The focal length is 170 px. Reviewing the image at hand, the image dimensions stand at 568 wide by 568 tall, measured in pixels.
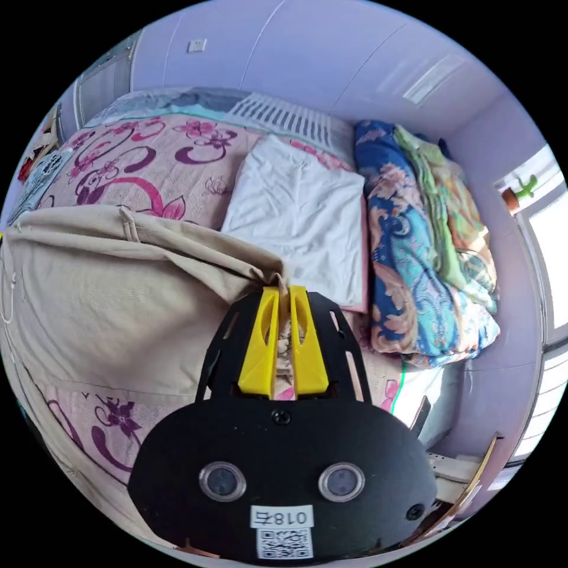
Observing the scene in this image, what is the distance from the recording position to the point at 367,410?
0.045 metres

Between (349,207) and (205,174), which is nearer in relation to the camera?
(205,174)

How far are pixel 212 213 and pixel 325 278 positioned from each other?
231 millimetres

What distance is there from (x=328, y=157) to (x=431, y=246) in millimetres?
423

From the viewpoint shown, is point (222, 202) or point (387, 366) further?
point (387, 366)

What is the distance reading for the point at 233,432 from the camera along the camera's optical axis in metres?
0.040

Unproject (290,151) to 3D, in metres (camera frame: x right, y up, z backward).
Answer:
(0.008, 0.315, -0.306)

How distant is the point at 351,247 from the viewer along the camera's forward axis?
321mm

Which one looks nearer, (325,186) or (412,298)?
(412,298)

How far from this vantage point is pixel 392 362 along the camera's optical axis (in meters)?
0.321

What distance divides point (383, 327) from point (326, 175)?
14.55 inches

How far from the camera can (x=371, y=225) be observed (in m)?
0.364

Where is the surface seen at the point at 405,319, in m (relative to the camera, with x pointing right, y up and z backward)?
(0.219, -0.054, -0.258)

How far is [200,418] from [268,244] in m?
0.223

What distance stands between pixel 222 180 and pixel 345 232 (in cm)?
28.0

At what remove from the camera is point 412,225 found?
0.300 meters

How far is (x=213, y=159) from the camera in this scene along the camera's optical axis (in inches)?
11.80

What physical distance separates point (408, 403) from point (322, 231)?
504 mm

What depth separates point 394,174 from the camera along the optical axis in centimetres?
35.6

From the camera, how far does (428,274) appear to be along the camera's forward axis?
0.909ft

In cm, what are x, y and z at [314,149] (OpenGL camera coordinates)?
(9.3, 46.6, -43.6)
